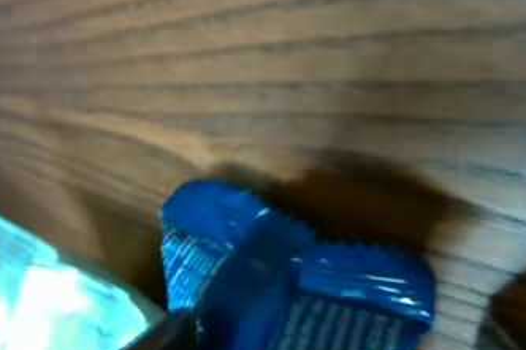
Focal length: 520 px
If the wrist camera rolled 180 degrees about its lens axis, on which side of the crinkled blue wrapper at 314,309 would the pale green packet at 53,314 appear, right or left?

Right.

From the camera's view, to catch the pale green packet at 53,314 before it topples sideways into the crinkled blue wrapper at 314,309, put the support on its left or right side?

Right.

